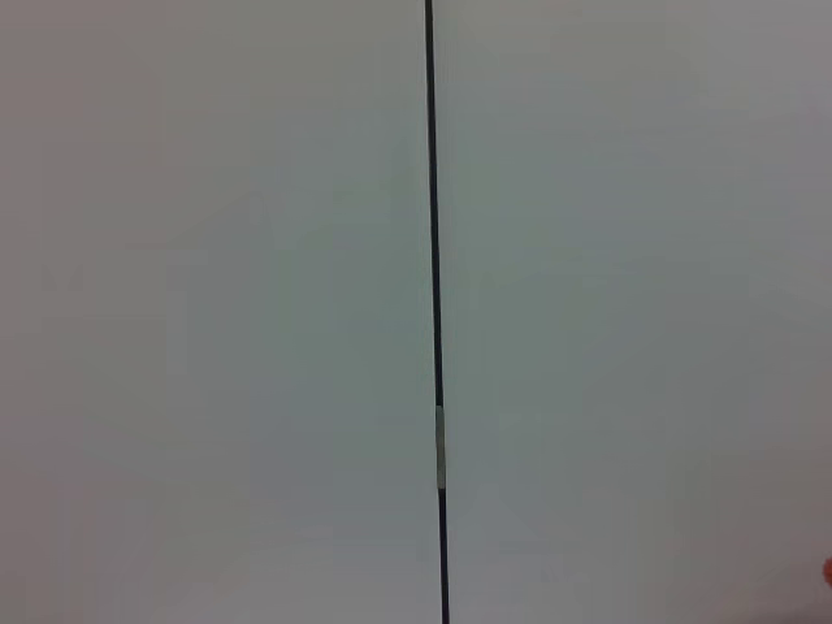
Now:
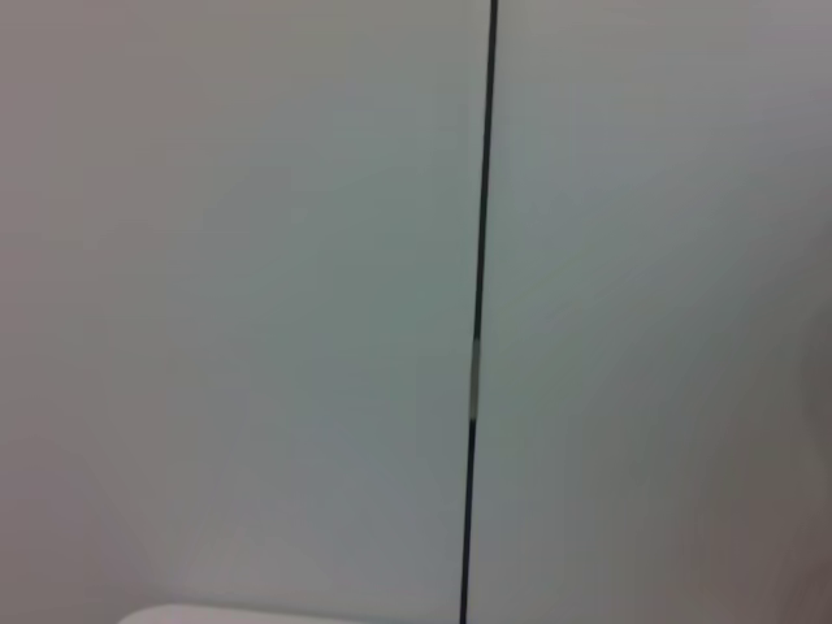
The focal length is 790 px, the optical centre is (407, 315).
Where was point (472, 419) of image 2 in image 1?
[441, 488]
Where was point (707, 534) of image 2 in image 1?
[688, 590]
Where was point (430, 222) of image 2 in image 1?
[383, 296]
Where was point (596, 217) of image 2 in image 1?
[546, 279]
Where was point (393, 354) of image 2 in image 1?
[356, 431]
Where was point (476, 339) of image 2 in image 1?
[438, 410]
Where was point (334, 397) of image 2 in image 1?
[299, 480]
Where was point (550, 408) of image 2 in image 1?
[519, 474]
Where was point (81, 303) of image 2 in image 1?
[34, 405]
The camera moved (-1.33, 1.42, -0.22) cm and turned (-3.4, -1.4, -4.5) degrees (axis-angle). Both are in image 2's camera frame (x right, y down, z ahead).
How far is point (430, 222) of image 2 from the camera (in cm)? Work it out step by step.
In image 1: (383, 296)
Lens distortion: small
With the camera's turn undone = (383, 296) rotated by (3.4, 1.4, 4.5) degrees = (406, 248)
Shift in y = 248 - 222 = 26 px
Pixels from centre = 248 - 315 = -67 px
Depth = (focal length × move down - pixels from centre × move ahead) / shift = (790 × 1.42 - (-67) × (-0.22)) / 26 = (1121.8 - 14.74) / 26 = 1107.06 / 26 = 42.6 cm
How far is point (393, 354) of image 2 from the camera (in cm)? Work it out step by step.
In image 1: (356, 431)
Lens distortion: small
With the camera's turn undone = (356, 431) rotated by (3.4, 1.4, 4.5) degrees = (369, 380)
Shift in y = 380 - 354 = 26 px
Pixels from centre = 380 - 315 = 65 px
Depth = (focal length × move down - pixels from centre × move ahead) / shift = (790 × 1.42 - 65 × (-0.22)) / 26 = (1121.8 - (-14.3)) / 26 = 1136.1 / 26 = 43.7 cm
